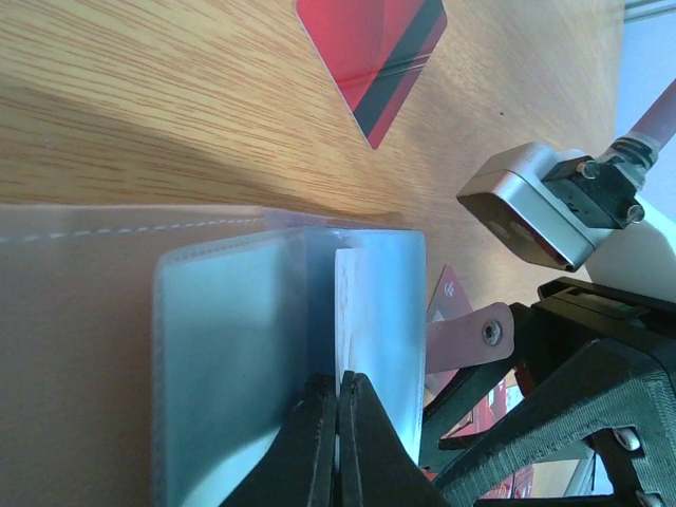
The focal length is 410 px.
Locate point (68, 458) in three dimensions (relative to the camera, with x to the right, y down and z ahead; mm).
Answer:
(-50, 39, 77)

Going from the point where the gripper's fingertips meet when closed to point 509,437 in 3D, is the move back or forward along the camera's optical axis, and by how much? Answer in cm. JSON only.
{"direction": "forward", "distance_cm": 2.9}

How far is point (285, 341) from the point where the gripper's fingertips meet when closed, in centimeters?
2.1

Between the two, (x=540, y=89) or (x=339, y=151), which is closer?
(x=339, y=151)

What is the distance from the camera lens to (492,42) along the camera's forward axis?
0.226m

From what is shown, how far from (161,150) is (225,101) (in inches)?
0.83

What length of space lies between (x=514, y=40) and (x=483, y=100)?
0.069 m

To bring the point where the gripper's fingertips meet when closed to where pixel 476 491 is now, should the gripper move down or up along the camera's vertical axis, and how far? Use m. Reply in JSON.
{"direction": "down", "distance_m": 0.041}

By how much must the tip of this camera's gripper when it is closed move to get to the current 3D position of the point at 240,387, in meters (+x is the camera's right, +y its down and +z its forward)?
(-0.023, -0.002, 0.002)

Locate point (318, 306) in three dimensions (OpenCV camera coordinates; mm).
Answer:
(-4, 16, 114)

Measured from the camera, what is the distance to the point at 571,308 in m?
0.156

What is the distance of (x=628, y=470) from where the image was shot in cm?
12.0

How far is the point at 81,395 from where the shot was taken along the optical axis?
0.078 metres

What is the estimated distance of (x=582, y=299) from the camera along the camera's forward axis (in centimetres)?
16.1

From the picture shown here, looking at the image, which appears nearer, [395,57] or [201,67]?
[201,67]

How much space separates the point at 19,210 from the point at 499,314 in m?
0.152

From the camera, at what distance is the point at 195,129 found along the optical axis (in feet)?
0.305

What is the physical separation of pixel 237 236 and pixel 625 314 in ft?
0.428

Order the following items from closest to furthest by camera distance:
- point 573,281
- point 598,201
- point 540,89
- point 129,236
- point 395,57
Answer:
point 129,236, point 598,201, point 395,57, point 573,281, point 540,89

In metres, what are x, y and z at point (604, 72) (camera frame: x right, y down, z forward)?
(0.347, -0.229, 0.527)

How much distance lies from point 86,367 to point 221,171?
0.165 ft

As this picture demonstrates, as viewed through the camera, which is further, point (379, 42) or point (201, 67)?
point (379, 42)

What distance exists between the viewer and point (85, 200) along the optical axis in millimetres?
77

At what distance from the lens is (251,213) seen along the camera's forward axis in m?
0.106

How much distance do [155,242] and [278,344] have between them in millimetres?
40

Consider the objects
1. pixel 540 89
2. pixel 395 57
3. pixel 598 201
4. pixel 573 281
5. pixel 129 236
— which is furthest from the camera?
pixel 540 89

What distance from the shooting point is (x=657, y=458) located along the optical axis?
11.5 cm
